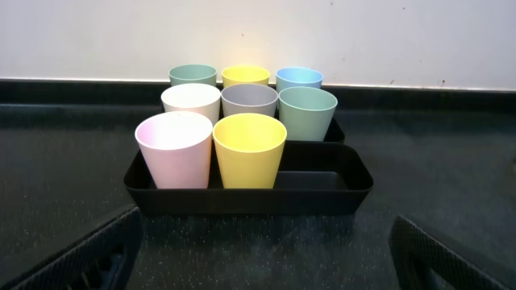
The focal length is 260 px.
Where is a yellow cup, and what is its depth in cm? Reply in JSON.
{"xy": [250, 134], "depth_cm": 29.7}
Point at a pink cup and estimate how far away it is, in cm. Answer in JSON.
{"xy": [172, 135], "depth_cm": 28.6}
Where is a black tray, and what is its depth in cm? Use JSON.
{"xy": [326, 196], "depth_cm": 26.4}
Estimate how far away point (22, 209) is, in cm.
28.0
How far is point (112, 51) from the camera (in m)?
0.437
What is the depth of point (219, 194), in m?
0.256
